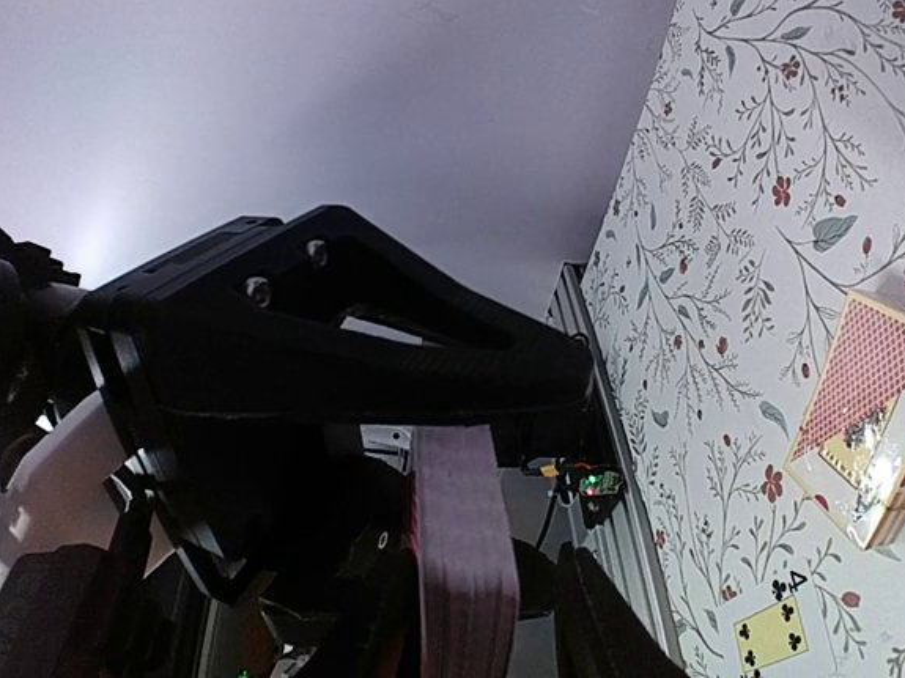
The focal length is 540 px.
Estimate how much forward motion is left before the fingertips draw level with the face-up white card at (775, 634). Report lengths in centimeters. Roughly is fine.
I'd say 5 centimeters.
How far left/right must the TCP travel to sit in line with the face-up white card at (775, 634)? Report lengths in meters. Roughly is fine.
For the face-up white card at (775, 634): 0.15 meters to the right.
